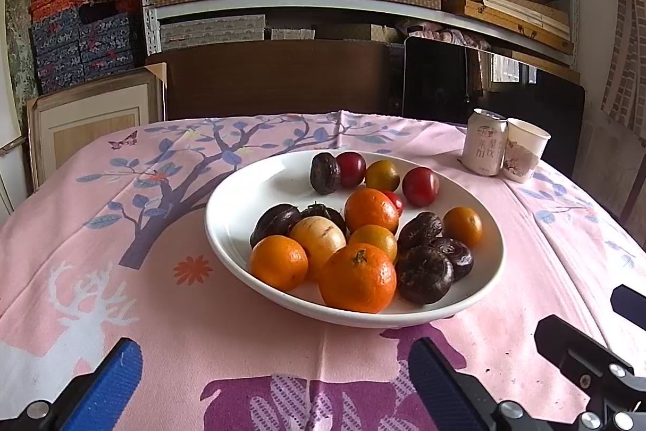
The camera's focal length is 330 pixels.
Which way, rightward or leftward in the camera's view, must the small orange fruit @ (359,278) be slid to knock into the drink can @ (486,127)? -> Rightward.
Pushing the paper cup @ (525,139) from its right side in the image, would it travel toward the edge or the middle of the photo? -> The middle.
Suppose a bug flipped the camera feed horizontally. Would the paper cup @ (525,139) then show up to the left or right of the small orange fruit @ (359,278)? -> Left.
